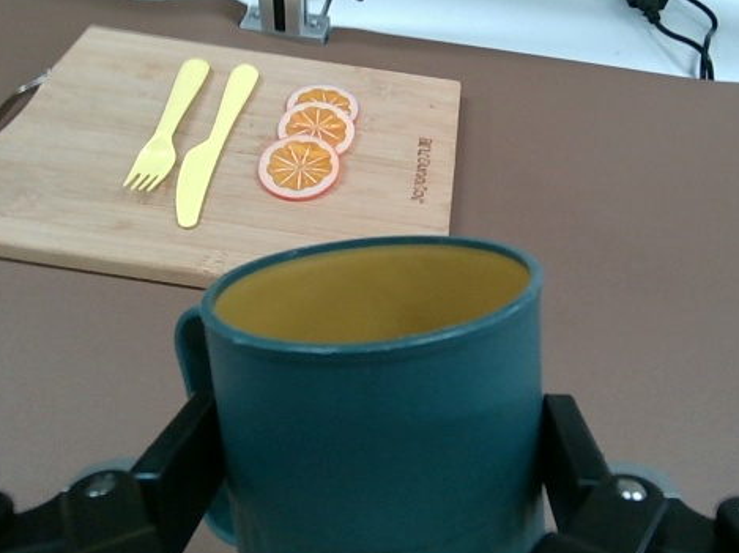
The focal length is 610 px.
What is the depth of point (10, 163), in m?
0.411
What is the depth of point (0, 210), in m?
0.384
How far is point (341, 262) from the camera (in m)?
0.166
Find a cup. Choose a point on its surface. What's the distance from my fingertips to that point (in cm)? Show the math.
Where the fingertips would meet: pixel (384, 436), depth ≈ 16.4 cm
Cup: pixel (371, 364), depth ≈ 10.9 cm
Forward = object depth − fingertip depth = 10.9 − 16.4 = -5.5 cm
Right of the fingertips ≈ 0.1 cm
Down from the fingertips ≈ -3.4 cm
Straight-line distance = √(forward² + right² + down²) = √((-5.5)² + 0.1² + (-3.4)²) = 6.5 cm
